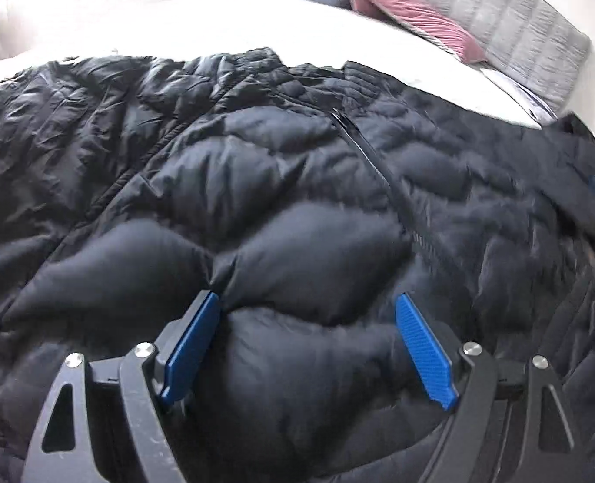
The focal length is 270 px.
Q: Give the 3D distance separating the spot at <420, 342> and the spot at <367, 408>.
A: Around 4.2 cm, point to point.
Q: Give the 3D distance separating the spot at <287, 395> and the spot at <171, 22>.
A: Around 74.2 cm, point to point.
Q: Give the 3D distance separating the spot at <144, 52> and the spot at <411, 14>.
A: Around 119.4 cm, point to point.
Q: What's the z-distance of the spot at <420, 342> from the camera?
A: Somewhere near 8.6 cm.
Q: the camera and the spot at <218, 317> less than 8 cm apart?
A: nope
